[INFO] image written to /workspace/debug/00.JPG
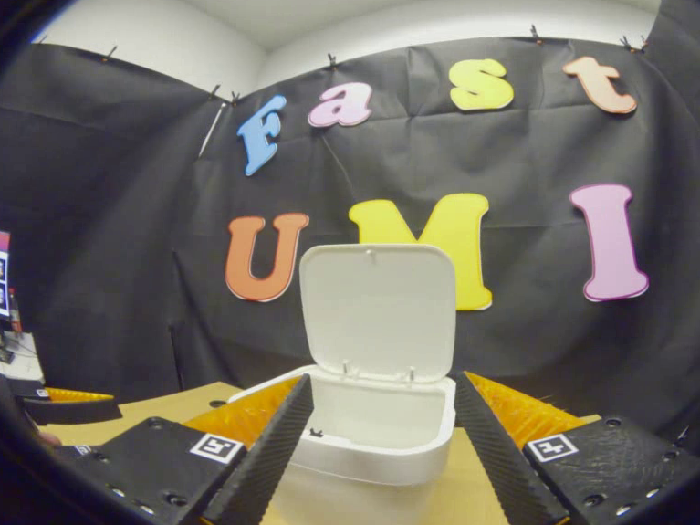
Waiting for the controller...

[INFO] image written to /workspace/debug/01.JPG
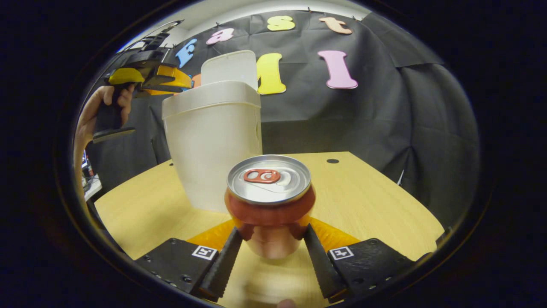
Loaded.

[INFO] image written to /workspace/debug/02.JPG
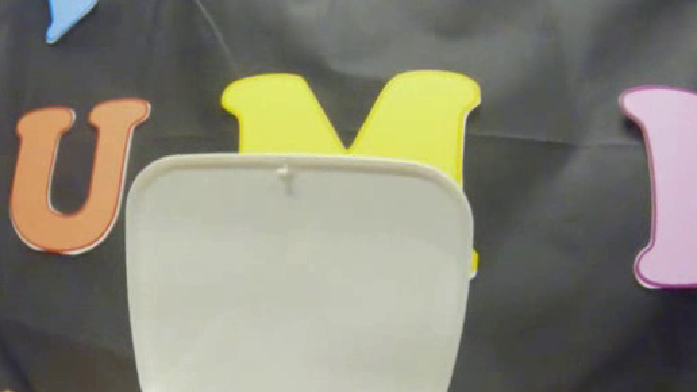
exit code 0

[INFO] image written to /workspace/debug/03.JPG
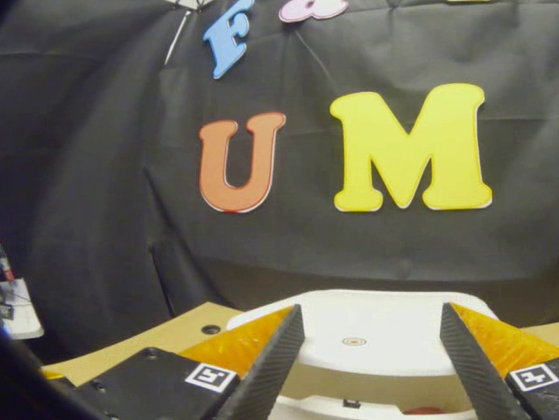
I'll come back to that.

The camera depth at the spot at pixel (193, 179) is 89.3 cm.
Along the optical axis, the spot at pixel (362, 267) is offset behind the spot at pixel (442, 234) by 11.5 cm.
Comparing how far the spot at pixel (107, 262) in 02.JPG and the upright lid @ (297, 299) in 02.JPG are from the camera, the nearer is the upright lid @ (297, 299) in 02.JPG.
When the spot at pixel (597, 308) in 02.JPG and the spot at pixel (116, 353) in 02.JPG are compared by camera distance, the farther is the spot at pixel (116, 353) in 02.JPG.
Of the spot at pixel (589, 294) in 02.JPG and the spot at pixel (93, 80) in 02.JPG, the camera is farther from the spot at pixel (93, 80) in 02.JPG.
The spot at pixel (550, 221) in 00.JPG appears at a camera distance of 53.0 cm.
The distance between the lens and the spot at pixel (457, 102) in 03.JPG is 45.4 cm.
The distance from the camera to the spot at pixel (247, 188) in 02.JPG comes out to 21.8 cm.
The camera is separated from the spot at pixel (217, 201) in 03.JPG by 83.7 cm.
